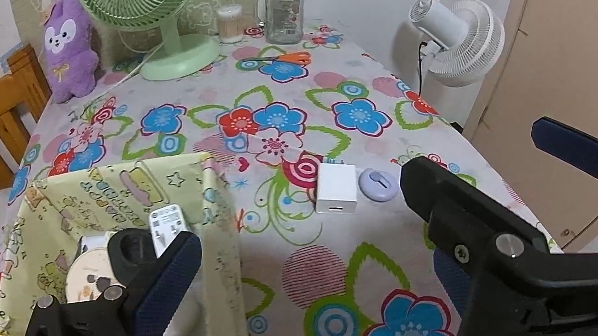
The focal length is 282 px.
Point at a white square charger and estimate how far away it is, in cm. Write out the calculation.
Position in the image: (335, 188)
Edges: (335, 212), (338, 163)
Apparent span = √((338 − 335)² + (212 − 163)²) = 49 px
Actual span ≈ 4.9 cm
Depth = focal length × actual span / apparent span = 282 × 4.9 / 49 = 28.2 cm
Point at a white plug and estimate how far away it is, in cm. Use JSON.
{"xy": [167, 225], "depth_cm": 18.6}
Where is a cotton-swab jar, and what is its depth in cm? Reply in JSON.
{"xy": [229, 23], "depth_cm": 52.4}
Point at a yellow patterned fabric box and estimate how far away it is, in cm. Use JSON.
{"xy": [215, 245], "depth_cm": 14.9}
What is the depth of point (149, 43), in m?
0.526
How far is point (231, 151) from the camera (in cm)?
32.5
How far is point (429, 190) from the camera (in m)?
0.081
